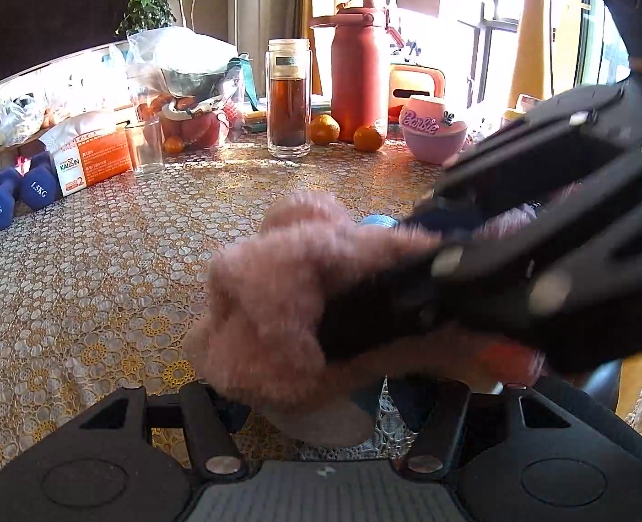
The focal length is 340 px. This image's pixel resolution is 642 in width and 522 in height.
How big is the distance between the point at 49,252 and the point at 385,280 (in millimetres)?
366

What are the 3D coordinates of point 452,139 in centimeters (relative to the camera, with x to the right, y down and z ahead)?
(18.4, -17.3, 43.9)

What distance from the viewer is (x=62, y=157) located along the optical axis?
1.208ft

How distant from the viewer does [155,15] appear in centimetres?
118.9

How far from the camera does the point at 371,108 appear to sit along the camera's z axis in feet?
1.724

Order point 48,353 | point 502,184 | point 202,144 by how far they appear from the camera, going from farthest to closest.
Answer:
point 202,144, point 48,353, point 502,184

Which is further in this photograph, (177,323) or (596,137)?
(177,323)

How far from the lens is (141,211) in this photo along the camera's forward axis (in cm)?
34.5

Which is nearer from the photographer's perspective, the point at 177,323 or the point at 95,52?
the point at 177,323

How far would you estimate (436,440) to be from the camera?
0.064 meters

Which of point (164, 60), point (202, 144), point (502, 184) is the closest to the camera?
point (502, 184)

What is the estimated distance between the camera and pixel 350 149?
1.747 ft

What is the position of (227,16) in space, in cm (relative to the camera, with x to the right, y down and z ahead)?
(-50.6, -133.3, 145.8)

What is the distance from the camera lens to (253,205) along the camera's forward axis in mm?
352

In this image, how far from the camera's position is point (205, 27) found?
4.710 feet

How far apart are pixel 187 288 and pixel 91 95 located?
171.4cm

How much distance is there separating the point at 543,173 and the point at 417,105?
403 millimetres

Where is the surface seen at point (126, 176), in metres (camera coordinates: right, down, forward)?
(-0.292, -0.131, 0.445)

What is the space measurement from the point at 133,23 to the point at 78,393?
177.8cm

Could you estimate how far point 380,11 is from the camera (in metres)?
0.450

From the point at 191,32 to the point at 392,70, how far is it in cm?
37.3

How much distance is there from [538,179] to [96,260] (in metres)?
0.328

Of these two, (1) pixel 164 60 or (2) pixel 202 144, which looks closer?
(1) pixel 164 60
